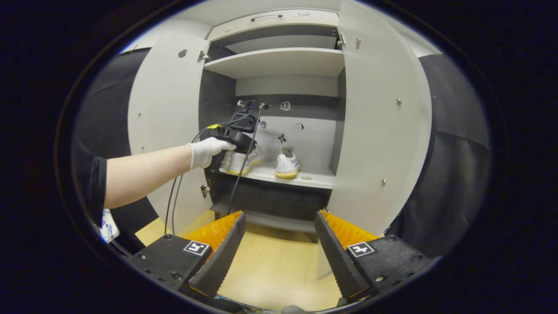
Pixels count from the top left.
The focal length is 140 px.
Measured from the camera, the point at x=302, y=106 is 56 cm away.
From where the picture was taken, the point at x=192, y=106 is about 36 cm away.
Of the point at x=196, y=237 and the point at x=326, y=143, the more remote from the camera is the point at x=326, y=143.
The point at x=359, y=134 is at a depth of 22 cm.
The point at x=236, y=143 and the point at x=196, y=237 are 31 cm apart.
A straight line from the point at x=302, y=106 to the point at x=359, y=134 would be 41 cm long.
